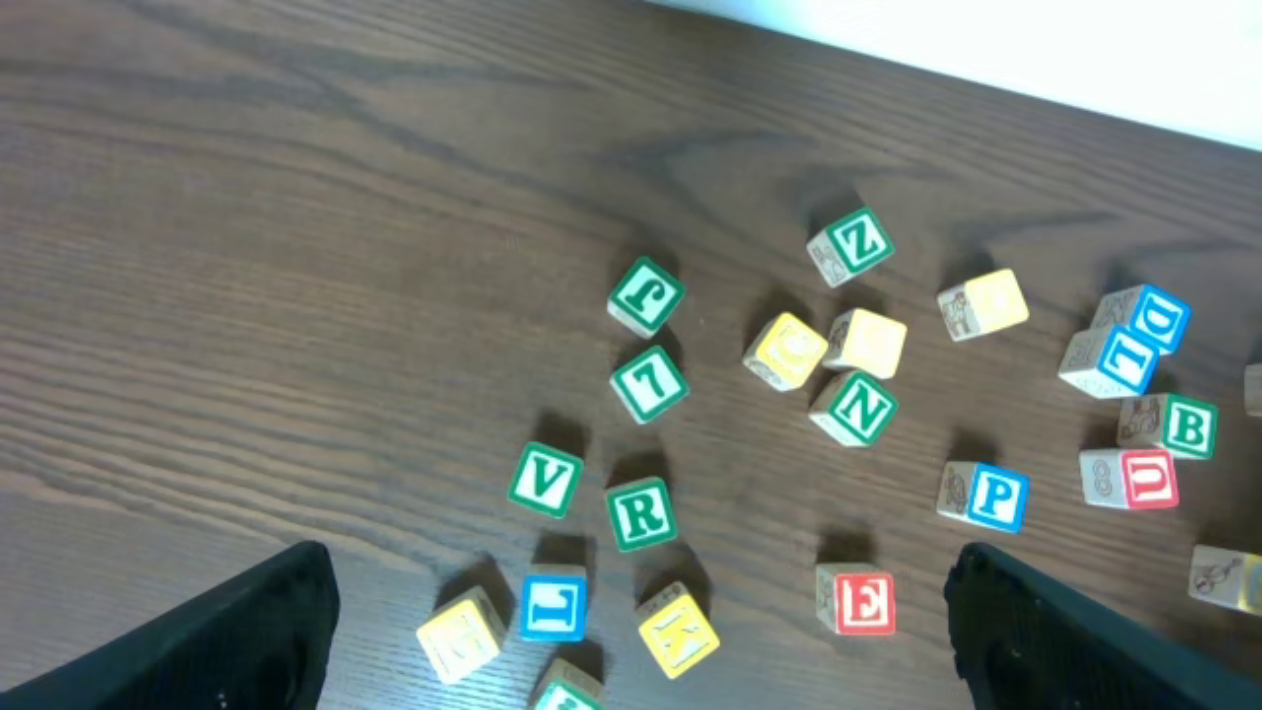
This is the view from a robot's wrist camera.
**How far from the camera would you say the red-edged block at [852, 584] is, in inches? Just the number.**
12.6

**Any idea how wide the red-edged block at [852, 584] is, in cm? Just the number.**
3.8

